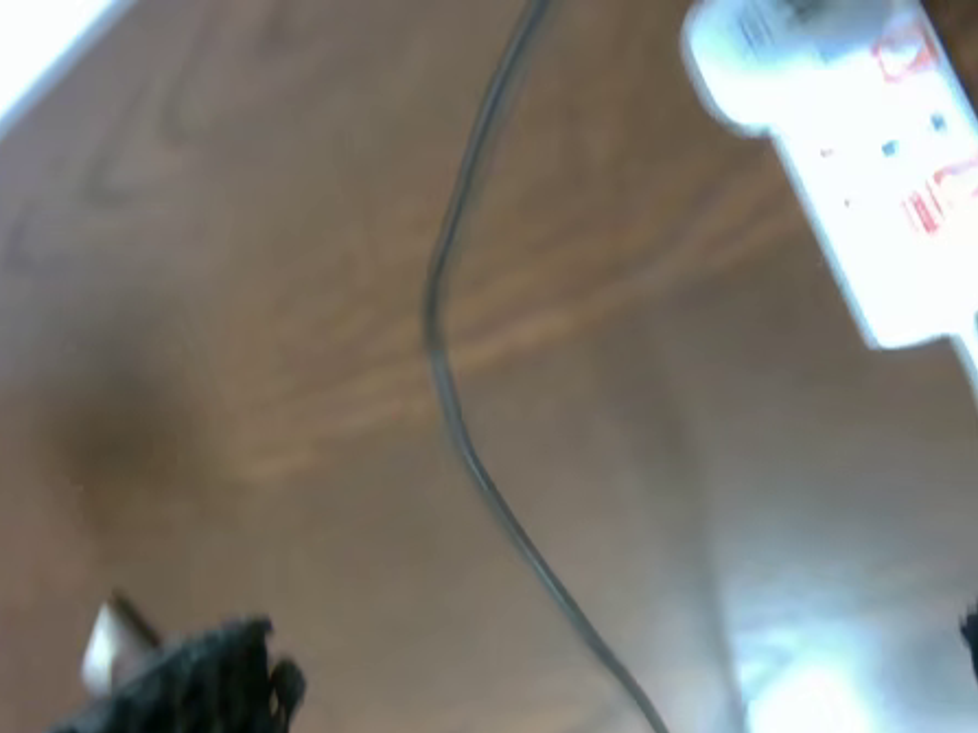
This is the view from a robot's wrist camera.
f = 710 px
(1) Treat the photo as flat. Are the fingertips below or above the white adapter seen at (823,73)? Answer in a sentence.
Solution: In the photo, the fingertips are below the white adapter seen at (823,73).
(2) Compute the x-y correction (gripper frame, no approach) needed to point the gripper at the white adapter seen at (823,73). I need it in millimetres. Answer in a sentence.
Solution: In the tool frame, pointing the fingers straight at the white adapter seen at (823,73) calls for a shift of 85 millimetres to the right and 70 millimetres up.
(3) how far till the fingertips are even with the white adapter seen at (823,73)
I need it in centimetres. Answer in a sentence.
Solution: The remaining forward travel before the fingers are even with the white adapter seen at (823,73) is 22.3 centimetres.
